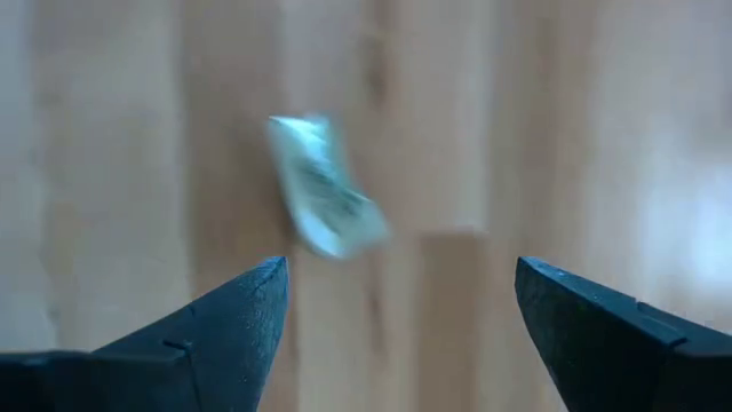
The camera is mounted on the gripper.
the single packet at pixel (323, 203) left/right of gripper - Left.
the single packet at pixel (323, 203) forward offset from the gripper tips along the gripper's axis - 52 millimeters.
